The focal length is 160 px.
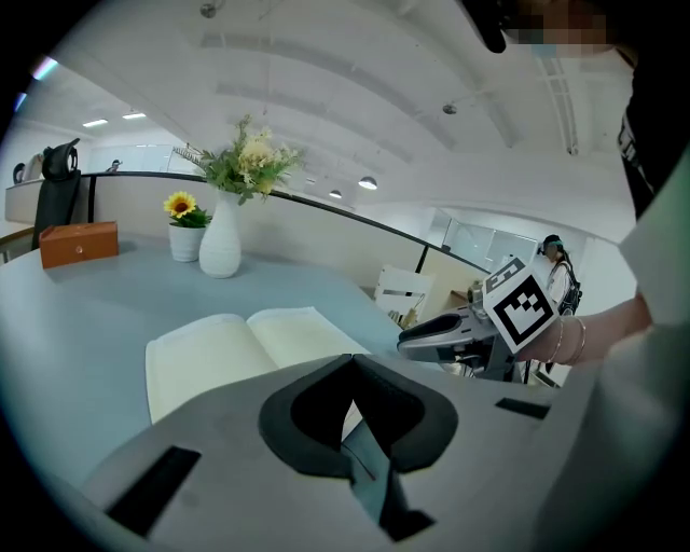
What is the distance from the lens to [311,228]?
0.657 m

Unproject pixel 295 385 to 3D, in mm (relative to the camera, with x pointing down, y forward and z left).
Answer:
(48, 62, 23)

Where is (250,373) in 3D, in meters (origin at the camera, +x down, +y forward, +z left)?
(0.109, 0.150, 0.109)

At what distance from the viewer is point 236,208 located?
326 mm

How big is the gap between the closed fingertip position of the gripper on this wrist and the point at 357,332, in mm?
217

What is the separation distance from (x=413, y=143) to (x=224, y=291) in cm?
471.4

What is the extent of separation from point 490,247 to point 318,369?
5340 mm

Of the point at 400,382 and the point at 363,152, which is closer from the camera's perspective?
the point at 400,382

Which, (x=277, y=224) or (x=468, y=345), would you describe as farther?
(x=277, y=224)

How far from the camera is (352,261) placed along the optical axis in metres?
0.783

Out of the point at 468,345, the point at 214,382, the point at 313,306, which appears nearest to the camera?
the point at 214,382

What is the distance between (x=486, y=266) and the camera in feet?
12.215

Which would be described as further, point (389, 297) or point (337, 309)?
point (389, 297)

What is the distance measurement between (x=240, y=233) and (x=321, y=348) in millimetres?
557

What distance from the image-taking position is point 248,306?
281 millimetres

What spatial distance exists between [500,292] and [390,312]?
2.141 feet

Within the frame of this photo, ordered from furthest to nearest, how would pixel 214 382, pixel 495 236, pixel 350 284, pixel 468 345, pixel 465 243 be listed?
pixel 465 243
pixel 495 236
pixel 350 284
pixel 468 345
pixel 214 382

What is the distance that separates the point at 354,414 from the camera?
152mm

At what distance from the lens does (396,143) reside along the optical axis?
332.6cm

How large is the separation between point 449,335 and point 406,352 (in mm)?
62

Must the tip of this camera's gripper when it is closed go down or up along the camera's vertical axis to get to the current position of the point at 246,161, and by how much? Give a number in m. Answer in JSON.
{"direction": "up", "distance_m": 0.280}

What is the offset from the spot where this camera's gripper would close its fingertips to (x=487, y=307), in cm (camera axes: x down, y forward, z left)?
(-2.1, 2.2, -13.1)

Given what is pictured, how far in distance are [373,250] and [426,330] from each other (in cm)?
62.7

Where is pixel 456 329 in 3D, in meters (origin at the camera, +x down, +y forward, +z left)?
(0.068, 0.178, -0.136)

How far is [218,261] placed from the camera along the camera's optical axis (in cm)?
31.5

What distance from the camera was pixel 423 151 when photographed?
10.838 ft

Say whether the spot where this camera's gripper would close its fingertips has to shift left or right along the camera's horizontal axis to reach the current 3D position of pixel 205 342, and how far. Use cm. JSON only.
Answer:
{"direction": "left", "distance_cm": 18.8}
